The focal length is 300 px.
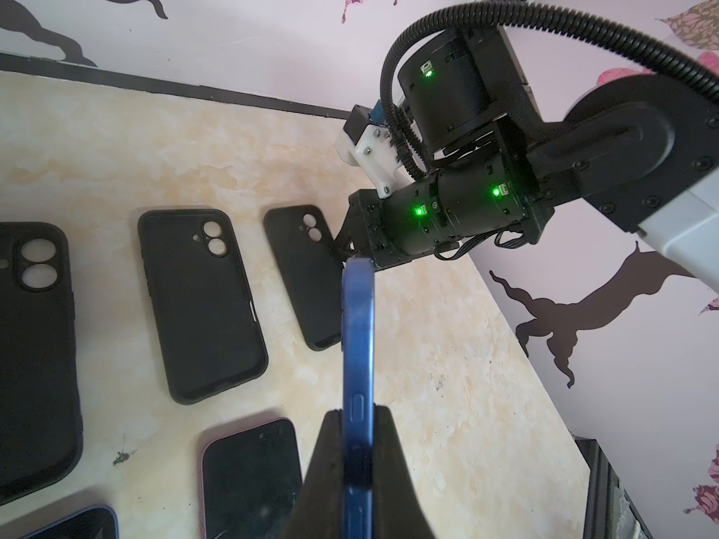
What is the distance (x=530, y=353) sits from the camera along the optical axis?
2.120ft

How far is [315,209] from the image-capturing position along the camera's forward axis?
1.230ft

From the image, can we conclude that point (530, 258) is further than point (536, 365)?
No

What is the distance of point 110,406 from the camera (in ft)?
0.632

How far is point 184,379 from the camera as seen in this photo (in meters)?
0.220

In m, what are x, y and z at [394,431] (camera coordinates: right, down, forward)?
(0.009, 0.040, 0.081)

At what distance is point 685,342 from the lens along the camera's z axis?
1.617 feet

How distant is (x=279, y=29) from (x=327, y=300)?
1.084 ft

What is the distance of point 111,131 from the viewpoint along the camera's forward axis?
10.19 inches

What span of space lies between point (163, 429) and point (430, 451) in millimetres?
266

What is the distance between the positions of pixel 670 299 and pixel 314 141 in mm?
603

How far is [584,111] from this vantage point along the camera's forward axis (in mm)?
157

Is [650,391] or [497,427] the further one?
[650,391]

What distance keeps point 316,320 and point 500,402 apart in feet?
1.070

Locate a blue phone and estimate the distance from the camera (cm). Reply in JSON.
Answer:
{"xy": [357, 336], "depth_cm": 7.3}

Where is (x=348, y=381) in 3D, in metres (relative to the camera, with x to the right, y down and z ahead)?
(-0.003, 0.025, 0.074)

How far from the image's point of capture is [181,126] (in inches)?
12.05

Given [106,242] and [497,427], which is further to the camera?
[497,427]
